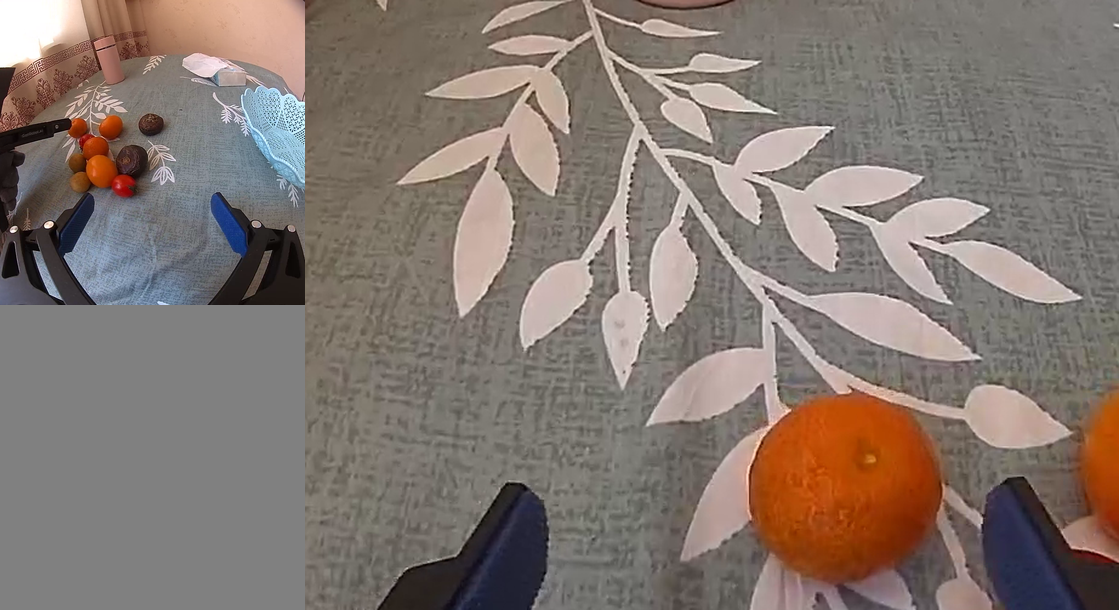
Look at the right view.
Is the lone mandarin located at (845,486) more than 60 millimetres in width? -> no
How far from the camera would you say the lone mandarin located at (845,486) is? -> 13.7 centimetres from the camera.
